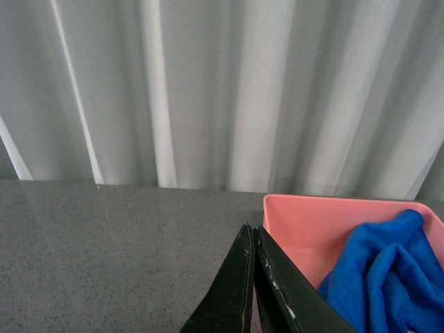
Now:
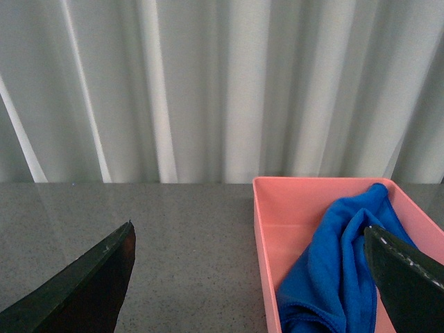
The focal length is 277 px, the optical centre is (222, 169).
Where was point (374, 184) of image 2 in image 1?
[406, 210]
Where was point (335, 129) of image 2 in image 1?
[359, 138]
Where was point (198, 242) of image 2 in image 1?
[196, 265]
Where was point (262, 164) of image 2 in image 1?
[273, 171]
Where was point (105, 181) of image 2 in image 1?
[96, 182]
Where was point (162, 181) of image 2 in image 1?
[160, 185]
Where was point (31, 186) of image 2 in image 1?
[14, 184]
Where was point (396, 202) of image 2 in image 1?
[432, 234]
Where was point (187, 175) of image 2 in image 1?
[188, 179]
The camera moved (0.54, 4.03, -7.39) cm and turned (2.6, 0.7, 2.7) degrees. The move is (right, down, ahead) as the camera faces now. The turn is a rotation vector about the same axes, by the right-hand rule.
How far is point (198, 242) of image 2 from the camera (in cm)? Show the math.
Match in image 1: (196, 265)
Lens distortion: small
Corrected for the turn = (196, 265) rotated by (-2.6, -0.7, -2.7) degrees = (197, 281)
Disparity in y = 281 − 242 = 39 px
Pixels from centre = 281 − 169 = 112 px
Depth = (focal length × move down − pixels from centre × move ahead) ÷ disparity = (277 × 4.03 − 112 × (-7.39)) ÷ 39 = (1116.31 − (-827.68)) ÷ 39 = 1943.99 ÷ 39 = 49.8 cm
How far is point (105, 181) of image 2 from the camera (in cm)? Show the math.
Match in image 1: (96, 182)
Lens distortion: small
Corrected for the turn = (96, 182) rotated by (-2.6, -0.7, -2.7) degrees = (92, 201)
Disparity in y = 201 − 181 = 20 px
Pixels from centre = 201 − 169 = 32 px
Depth = (focal length × move down − pixels from centre × move ahead) ÷ disparity = (277 × 4.03 − 32 × (-7.39)) ÷ 20 = (1116.31 − (-236.48)) ÷ 20 = 1352.79 ÷ 20 = 67.6 cm
